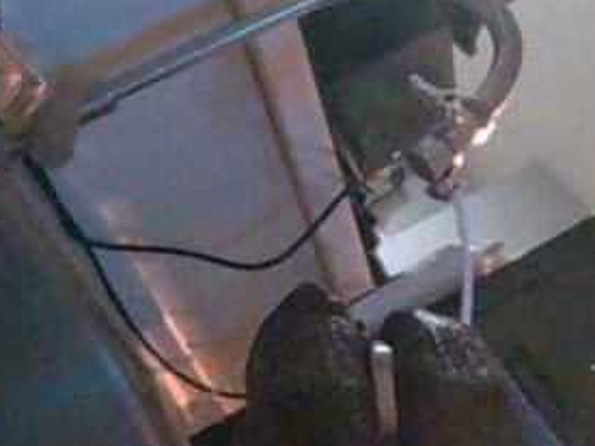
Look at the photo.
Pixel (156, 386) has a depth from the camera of 72.4 centimeters.
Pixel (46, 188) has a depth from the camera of 68.4 centimeters.
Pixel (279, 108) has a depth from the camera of 69.8 centimeters.
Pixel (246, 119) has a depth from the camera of 72.1 centimeters.
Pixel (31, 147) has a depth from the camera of 51.5 centimeters.
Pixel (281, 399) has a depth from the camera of 7.4 centimeters.
